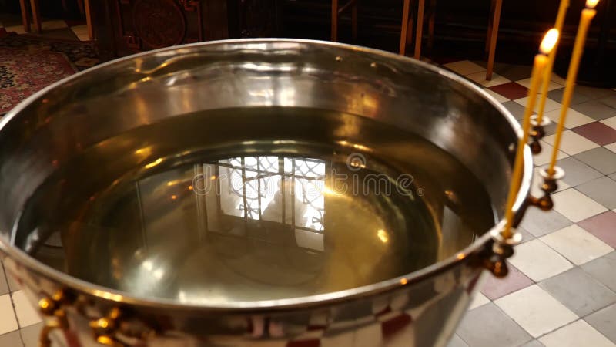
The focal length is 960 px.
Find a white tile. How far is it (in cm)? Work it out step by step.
Pixel: (535, 310)
Edge pixels: (496, 300), (577, 318)
Size in the image = √((577 − 496)² + (318 − 300)²) = 83 px
Physical size ≈ 18.8 cm
Depth = focal length × physical size ÷ size in the image = 960 × 18.8 ÷ 83 = 217.4 cm
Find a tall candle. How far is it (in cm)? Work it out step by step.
Pixel: (527, 126)
Edge pixels: (503, 237), (550, 30)
Size in the image = √((550 − 503)² + (237 − 30)²) = 212 px
Physical size ≈ 26.1 cm
Depth = focal length × physical size ÷ size in the image = 960 × 26.1 ÷ 212 = 118.2 cm
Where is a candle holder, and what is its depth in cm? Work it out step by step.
Pixel: (547, 188)
Edge pixels: (539, 207), (557, 166)
Size in the image = √((557 − 539)² + (207 − 166)²) = 45 px
Physical size ≈ 6.3 cm
Depth = focal length × physical size ÷ size in the image = 960 × 6.3 ÷ 45 = 134.4 cm
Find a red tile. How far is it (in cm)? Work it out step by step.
Pixel: (505, 284)
Edge pixels: (481, 291), (527, 277)
Size in the image = √((527 − 481)² + (291 − 277)²) = 48 px
Physical size ≈ 11.2 cm
Depth = focal length × physical size ÷ size in the image = 960 × 11.2 ÷ 48 = 224.0 cm
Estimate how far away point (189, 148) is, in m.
1.751
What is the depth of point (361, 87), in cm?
178.9
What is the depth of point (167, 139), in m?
1.760
